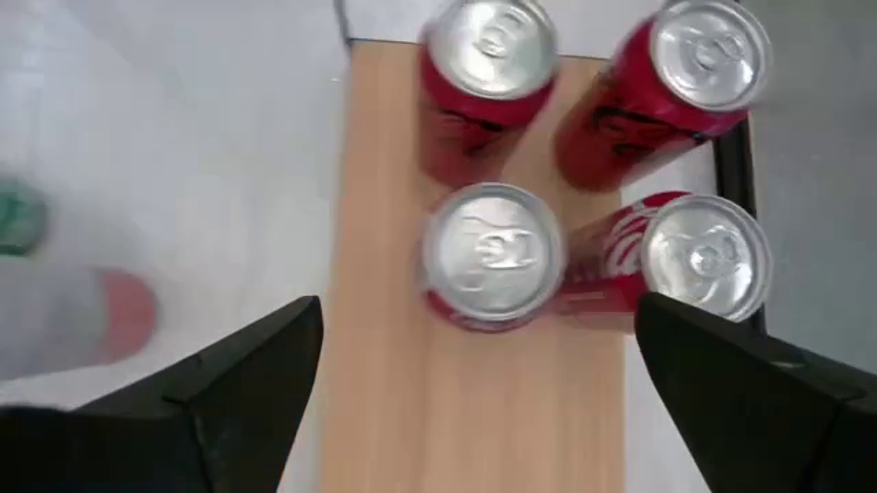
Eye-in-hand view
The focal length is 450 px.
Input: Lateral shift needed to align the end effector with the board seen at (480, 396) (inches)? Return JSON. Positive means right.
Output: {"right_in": 0.7}
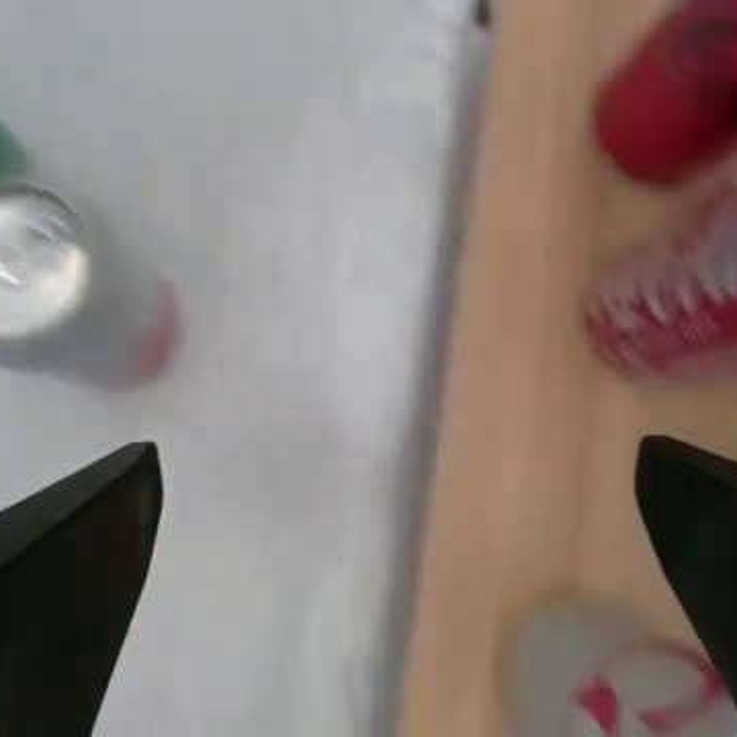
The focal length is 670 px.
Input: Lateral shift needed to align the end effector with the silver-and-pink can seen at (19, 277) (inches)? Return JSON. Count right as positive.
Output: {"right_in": -4.5}
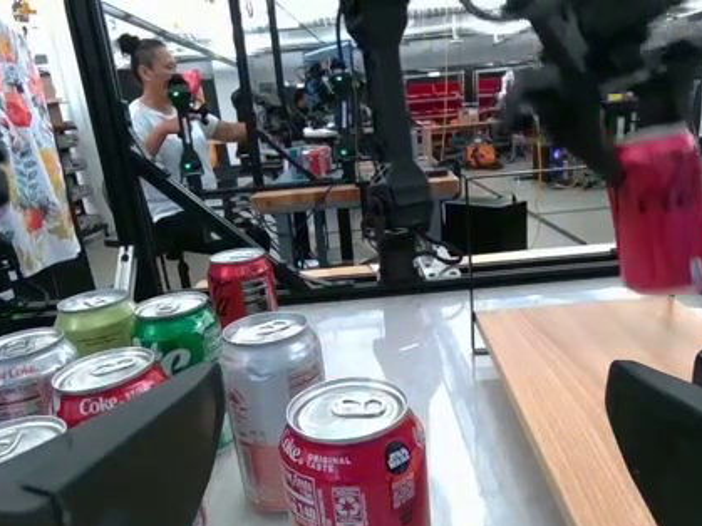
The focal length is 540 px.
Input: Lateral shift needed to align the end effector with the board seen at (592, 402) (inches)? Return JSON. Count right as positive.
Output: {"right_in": 5.5}
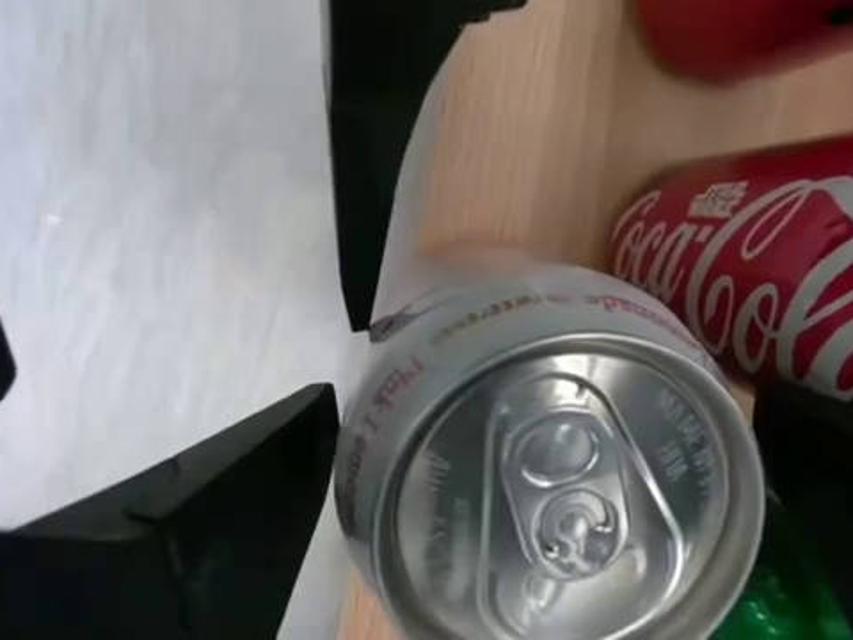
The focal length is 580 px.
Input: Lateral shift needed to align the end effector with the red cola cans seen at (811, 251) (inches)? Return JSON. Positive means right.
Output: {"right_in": 1.8}
